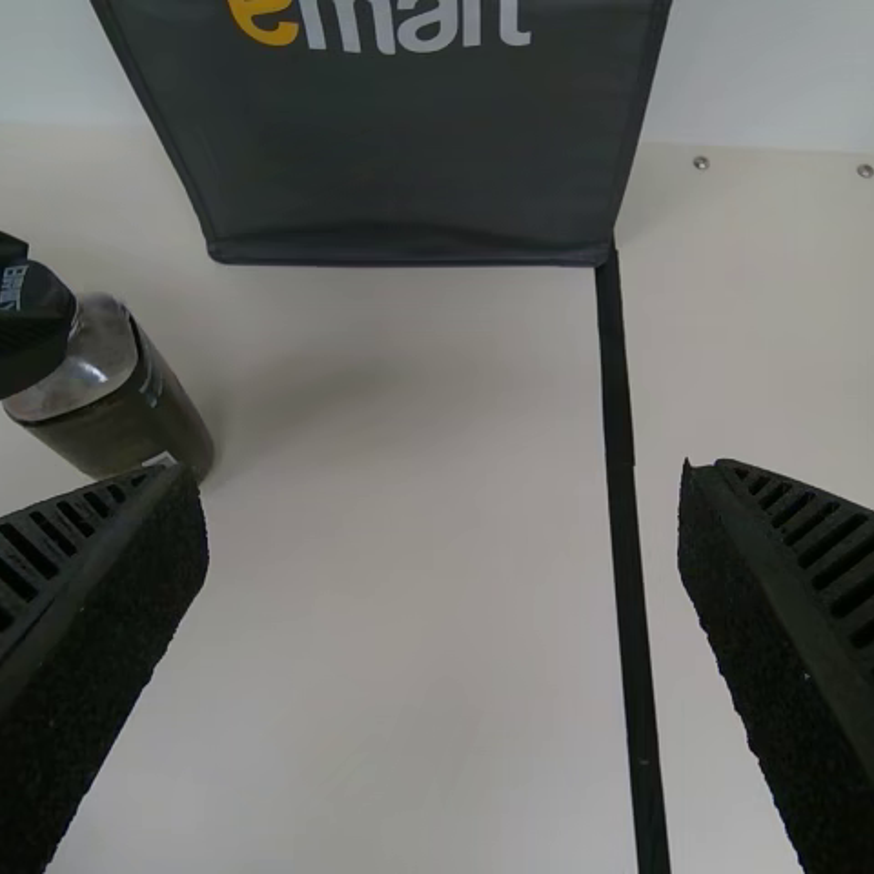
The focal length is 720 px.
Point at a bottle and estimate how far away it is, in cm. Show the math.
Location: (128, 405)
Opposite edges: (26, 428), (147, 338)
Size in pixels = sqrt((147 - 26)^2 + (428 - 338)^2) = 151 px
Actual size ≈ 6.4 cm
Distance = focal length * actual size / size in pixels = 720 * 6.4 / 151 = 30.5 cm
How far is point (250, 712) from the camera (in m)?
0.397
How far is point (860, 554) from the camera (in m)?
0.087
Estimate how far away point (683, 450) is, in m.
0.479
